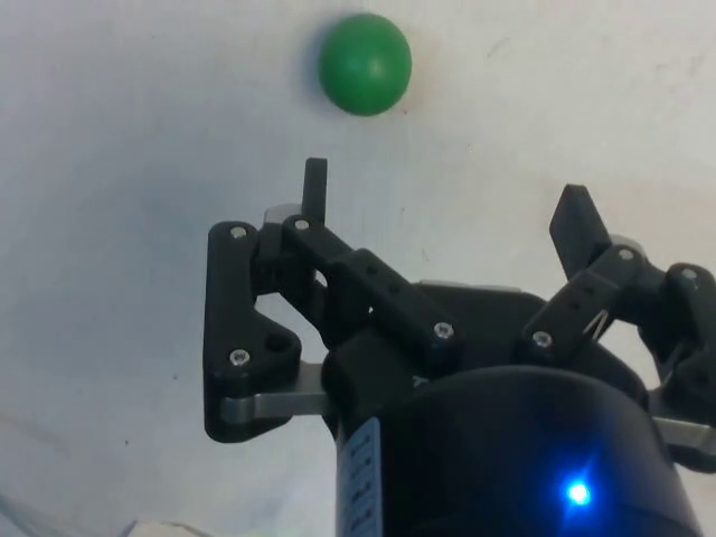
Operator: Tell me the width of the green ball in the real world. Give it in metres.
Robot: Around 0.04 meters.
Operator: What's the z-distance of the green ball from the camera? Give it in metres.
Robot: Around 0.29 meters.
